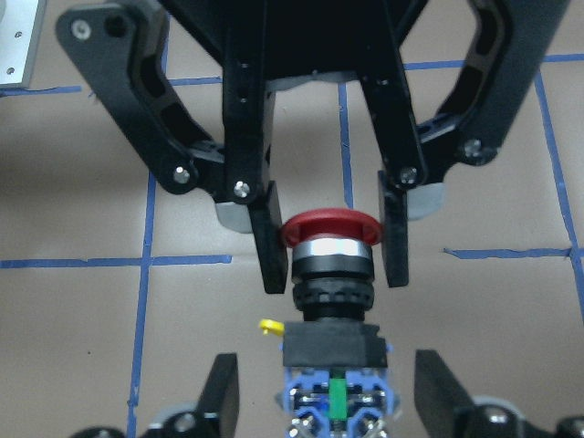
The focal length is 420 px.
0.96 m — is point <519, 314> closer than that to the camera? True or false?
true

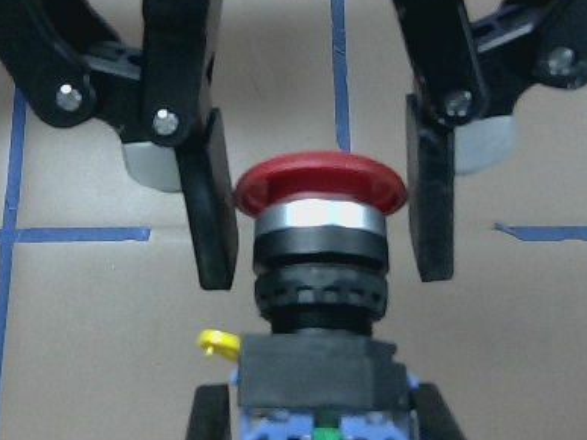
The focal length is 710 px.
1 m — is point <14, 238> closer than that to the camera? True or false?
true

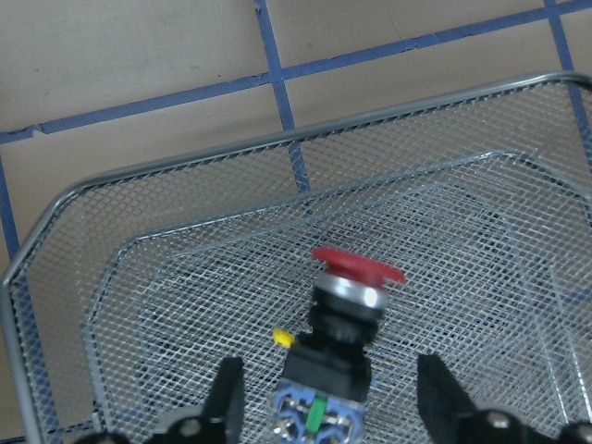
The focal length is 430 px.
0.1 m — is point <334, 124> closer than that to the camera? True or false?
false

